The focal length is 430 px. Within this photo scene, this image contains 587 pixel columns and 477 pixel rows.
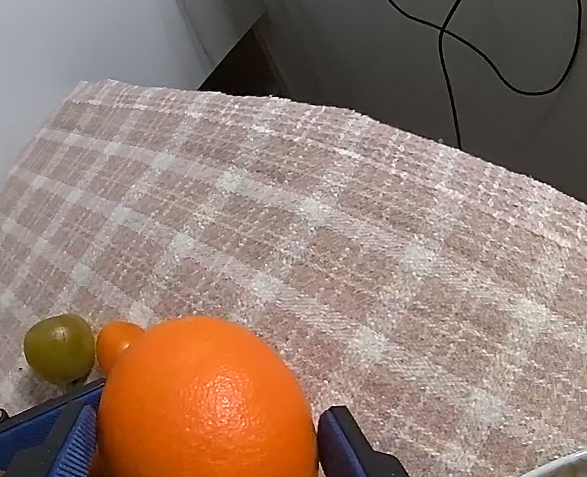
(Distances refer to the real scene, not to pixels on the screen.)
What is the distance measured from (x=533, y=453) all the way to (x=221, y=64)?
60.3 centimetres

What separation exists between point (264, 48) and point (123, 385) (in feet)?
1.88

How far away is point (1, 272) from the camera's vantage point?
0.23 meters

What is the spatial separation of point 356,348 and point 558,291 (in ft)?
0.27

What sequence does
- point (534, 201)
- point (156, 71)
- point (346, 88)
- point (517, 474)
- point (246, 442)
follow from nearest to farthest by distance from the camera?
point (246, 442), point (517, 474), point (534, 201), point (156, 71), point (346, 88)

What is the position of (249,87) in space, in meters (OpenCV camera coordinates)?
(-0.059, -0.234, 0.634)

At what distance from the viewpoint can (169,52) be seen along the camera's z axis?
0.42 metres

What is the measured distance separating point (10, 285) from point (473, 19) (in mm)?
453

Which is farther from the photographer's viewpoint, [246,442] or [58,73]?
[58,73]

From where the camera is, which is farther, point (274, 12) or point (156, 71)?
point (274, 12)

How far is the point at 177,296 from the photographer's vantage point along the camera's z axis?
18.3 cm

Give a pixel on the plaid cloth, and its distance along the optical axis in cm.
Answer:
[409,253], 16.5 cm

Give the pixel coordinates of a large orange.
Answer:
[208,441]

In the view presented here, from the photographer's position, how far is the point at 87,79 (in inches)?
13.83

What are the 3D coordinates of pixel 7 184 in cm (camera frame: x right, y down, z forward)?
(-21.9, -5.1, 28.2)

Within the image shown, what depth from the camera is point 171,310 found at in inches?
7.10

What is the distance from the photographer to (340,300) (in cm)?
16.3

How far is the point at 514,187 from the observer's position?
168 millimetres

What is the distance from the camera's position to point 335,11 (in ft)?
1.47
